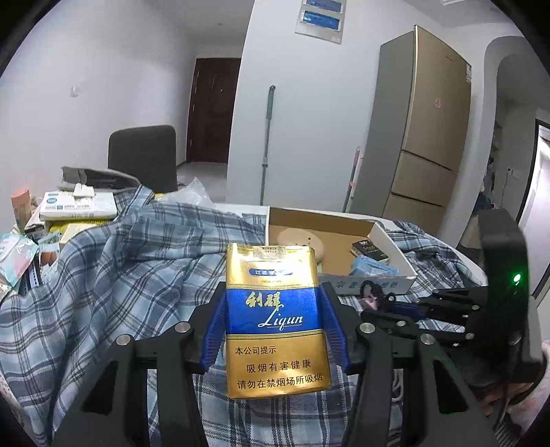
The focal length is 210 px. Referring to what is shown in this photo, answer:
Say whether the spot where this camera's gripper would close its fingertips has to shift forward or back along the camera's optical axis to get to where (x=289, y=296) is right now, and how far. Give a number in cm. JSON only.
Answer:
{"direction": "back", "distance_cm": 1.9}

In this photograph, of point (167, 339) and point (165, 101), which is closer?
point (167, 339)

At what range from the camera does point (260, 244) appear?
36.1cm

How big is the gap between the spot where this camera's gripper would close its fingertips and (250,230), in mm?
254

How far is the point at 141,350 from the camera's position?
0.202 ft

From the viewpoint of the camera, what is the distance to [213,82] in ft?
10.121

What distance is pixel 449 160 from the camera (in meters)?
0.914

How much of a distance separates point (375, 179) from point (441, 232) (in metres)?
0.763

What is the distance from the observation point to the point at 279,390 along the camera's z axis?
8.3 cm

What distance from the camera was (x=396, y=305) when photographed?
0.554 feet

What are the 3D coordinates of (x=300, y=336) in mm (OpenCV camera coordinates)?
(13, 54, 100)

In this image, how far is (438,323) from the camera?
0.779ft

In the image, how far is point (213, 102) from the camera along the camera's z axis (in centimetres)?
328.3

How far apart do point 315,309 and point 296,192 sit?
1.453m

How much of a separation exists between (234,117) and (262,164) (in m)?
0.383

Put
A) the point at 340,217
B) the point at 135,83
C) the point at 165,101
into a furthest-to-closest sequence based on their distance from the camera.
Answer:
the point at 165,101 → the point at 135,83 → the point at 340,217

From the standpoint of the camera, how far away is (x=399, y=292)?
29.2 centimetres

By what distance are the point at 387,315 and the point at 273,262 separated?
11.9cm

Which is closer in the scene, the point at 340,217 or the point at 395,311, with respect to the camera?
the point at 395,311

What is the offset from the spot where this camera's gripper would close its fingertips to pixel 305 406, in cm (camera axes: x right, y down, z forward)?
(2.8, 12.4, 1.2)

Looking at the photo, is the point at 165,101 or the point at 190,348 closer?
the point at 190,348

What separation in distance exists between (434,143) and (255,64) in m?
1.210

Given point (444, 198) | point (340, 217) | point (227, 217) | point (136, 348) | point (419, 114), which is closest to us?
point (136, 348)

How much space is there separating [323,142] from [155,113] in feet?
7.627

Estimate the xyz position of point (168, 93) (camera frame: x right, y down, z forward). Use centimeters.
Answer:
(-157.0, -205.5, 232.6)

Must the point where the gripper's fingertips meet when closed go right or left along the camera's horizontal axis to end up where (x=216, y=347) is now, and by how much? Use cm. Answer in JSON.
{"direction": "left", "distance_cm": 2.5}

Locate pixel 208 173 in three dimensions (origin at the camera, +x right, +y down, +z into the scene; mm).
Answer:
(-1109, -975, 3315)
